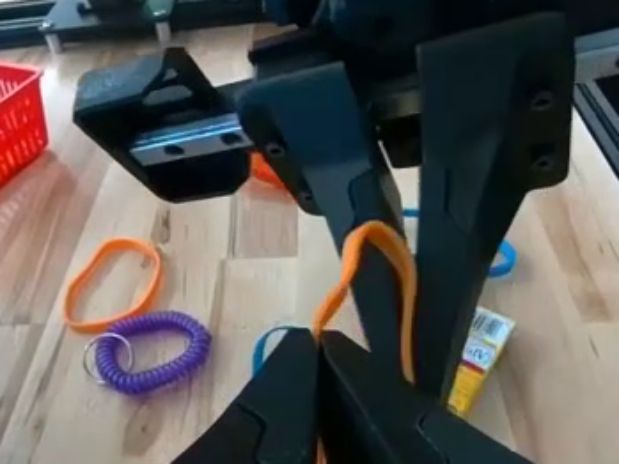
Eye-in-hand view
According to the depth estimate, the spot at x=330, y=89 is 13.2 cm from the camera.
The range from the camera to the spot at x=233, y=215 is 34.3 cm.
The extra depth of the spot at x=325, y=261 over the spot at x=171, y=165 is 11.6 cm.
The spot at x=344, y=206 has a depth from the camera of 13.6 cm.
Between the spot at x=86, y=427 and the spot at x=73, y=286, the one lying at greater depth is the spot at x=73, y=286.
